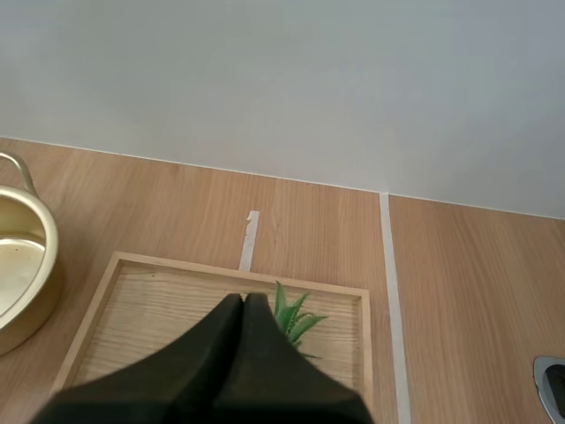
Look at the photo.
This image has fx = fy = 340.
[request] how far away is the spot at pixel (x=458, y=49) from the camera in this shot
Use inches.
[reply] 11 inches
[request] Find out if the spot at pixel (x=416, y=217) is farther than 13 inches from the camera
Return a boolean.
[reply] true
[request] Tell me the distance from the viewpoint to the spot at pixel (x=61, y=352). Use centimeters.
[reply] 30 centimeters
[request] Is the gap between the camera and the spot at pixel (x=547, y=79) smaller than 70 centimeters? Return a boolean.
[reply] true
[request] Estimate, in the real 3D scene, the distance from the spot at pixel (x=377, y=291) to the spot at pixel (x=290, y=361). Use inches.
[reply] 13 inches
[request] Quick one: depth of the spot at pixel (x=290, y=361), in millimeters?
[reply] 70 millimeters
